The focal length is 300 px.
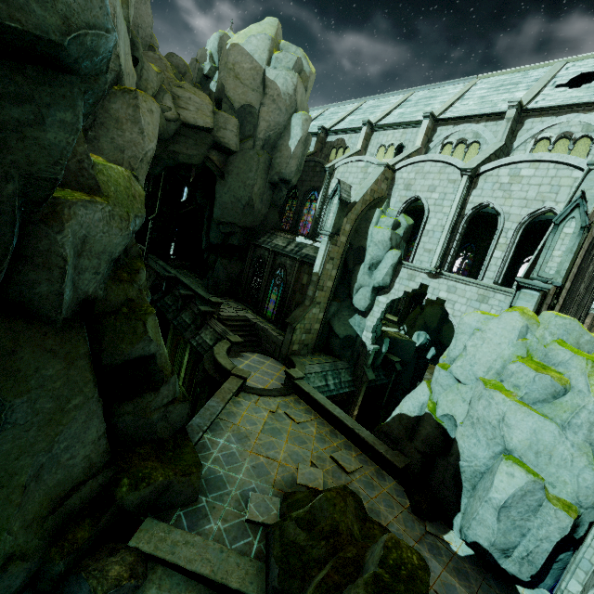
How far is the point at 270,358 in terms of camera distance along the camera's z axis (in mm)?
21516

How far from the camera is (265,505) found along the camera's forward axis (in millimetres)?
9539

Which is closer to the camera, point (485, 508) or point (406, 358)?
point (485, 508)

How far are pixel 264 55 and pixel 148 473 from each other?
96.2ft

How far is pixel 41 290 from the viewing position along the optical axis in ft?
21.5

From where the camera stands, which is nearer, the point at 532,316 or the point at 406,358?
the point at 532,316

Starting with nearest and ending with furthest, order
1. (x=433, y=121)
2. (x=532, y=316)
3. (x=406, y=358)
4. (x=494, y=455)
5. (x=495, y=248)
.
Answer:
(x=494, y=455) → (x=532, y=316) → (x=495, y=248) → (x=433, y=121) → (x=406, y=358)

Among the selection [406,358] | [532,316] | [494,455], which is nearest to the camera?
[494,455]

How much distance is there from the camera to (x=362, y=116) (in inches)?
1224

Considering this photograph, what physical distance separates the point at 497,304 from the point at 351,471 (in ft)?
39.1

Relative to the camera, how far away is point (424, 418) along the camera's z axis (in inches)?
516

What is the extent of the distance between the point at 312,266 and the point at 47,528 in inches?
712

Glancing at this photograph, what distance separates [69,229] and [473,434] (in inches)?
537

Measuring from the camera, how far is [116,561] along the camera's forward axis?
6.96 m

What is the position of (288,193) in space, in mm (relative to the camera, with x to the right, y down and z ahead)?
(-911, -10687, 30672)

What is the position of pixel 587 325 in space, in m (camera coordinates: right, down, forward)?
(33.57, 3.28, 34.38)

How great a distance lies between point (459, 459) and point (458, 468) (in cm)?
33

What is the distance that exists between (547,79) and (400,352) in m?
23.7

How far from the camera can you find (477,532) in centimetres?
948

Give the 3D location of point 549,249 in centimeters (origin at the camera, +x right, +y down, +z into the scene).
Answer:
(983, -186, 1155)

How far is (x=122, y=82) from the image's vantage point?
10867 millimetres

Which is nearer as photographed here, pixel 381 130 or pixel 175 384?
pixel 175 384

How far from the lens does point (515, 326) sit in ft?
37.1
